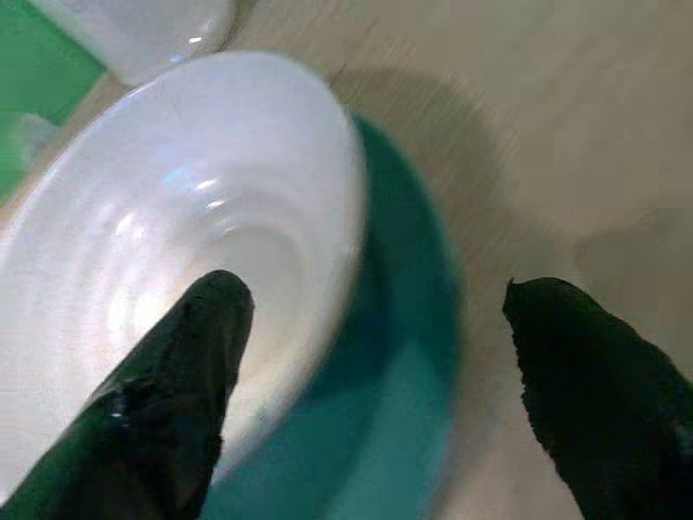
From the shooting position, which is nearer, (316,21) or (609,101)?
(609,101)

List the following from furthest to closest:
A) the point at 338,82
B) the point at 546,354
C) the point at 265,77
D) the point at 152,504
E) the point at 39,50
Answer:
the point at 39,50 → the point at 338,82 → the point at 265,77 → the point at 546,354 → the point at 152,504

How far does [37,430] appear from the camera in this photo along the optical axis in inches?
5.78

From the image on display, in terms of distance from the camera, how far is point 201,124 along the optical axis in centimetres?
16.9

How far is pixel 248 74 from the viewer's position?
0.151 m

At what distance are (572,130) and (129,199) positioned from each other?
0.172 metres

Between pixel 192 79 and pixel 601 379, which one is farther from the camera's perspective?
pixel 192 79

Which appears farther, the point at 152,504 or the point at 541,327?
the point at 541,327

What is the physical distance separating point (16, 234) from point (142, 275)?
0.049 metres

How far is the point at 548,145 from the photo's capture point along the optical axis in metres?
0.151

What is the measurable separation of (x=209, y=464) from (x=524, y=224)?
11.7 cm

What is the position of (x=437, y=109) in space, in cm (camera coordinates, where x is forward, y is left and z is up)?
(17.8, -3.6, 6.0)

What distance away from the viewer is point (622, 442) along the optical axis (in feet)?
0.212

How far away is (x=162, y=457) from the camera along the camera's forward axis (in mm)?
63

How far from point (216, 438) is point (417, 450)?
55mm

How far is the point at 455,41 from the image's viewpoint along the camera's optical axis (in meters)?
0.188

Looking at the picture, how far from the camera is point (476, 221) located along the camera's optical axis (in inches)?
5.95

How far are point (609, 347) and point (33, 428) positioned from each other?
17.2 cm

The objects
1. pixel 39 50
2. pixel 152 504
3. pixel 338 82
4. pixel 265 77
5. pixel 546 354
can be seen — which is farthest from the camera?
pixel 39 50

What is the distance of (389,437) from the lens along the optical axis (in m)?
0.113

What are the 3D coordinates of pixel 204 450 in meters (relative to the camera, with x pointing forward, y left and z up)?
(0.069, 0.023, -0.031)

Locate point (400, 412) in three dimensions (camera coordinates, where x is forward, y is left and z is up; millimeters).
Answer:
(113, -13, -40)

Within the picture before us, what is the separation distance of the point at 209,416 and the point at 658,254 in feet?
0.412
